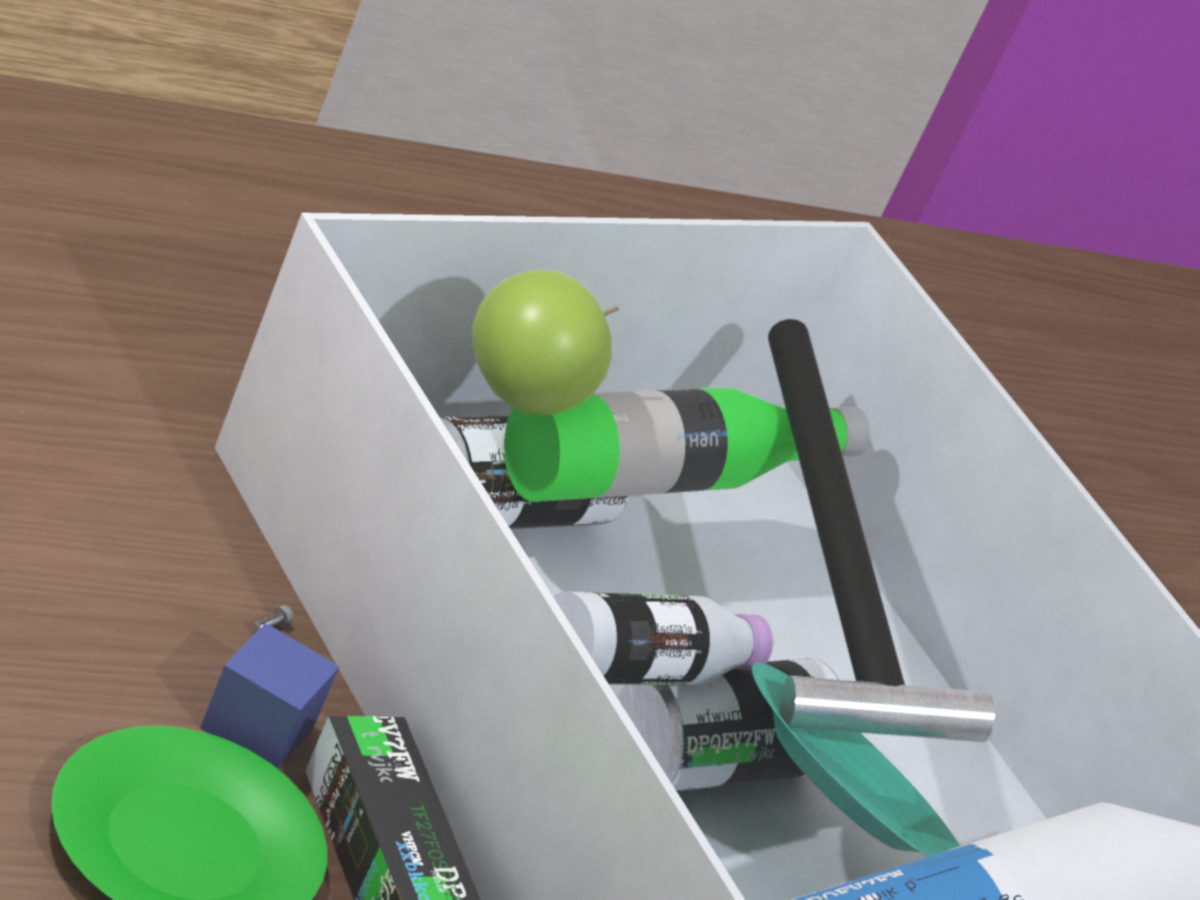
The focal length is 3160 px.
Between the bottle at (658,443) and the bolt at (277,618), the distance is 0.24 metres.
Seen from the camera, the bolt at (277,618) lies at a depth of 1.72 metres.
From the viewpoint of this photo, the spot at pixel (204,191) is 2.04 metres away.
The Euclidean distance from the spot at pixel (204,191) to the spot at pixel (252,449) measures 0.30 metres.
Relative to the camera, the cube at (269,695) sits at a depth of 1.61 metres.
Seen from the camera, the spot at pixel (1074,435) lies further off than the plate at (186,820) by about 0.61 metres.
